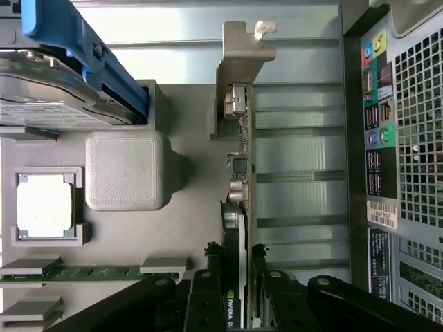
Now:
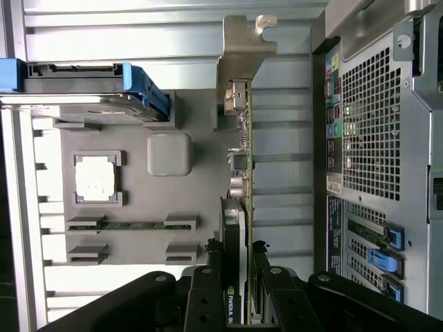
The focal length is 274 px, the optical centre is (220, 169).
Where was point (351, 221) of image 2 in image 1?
[405, 265]
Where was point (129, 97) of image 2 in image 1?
[52, 62]
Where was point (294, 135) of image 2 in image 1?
[319, 145]
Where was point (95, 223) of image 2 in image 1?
[40, 271]
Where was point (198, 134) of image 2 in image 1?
[189, 144]
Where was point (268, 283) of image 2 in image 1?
on the gripper
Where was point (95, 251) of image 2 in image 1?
[40, 311]
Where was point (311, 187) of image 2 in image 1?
[344, 215]
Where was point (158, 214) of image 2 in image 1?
[134, 254]
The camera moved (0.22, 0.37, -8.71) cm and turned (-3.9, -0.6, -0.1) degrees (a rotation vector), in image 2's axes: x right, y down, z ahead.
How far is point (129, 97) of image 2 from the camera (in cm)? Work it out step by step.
In image 1: (52, 62)
Lens distortion: small
With the camera's turn undone = (52, 62) rotated by (3.9, 0.6, 0.1) degrees = (51, 40)
Parallax in x = 51 - 129 = -78 px
Pixels from centre = 51 - 220 = -169 px
Depth = (focal length * move right - pixels from centre * move ahead) / parallax = (274 * 0.22 - (-169) * (-8.71)) / (-78) = (60.28 - 1471.99) / (-78) = -1411.71 / (-78) = 18.1 cm
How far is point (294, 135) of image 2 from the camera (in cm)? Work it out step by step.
In image 1: (319, 145)
Lens distortion: small
With the camera's turn undone = (319, 145) rotated by (3.9, 0.6, 0.1) degrees = (323, 126)
Parallax in x = 323 - 294 = 29 px
Pixels from centre = 323 - 220 = 103 px
Depth = (focal length * move right - pixels from centre * move ahead) / parallax = (274 * 0.22 - 103 * (-8.71)) / 29 = (60.28 - (-897.13)) / 29 = 957.41 / 29 = 33.0 cm
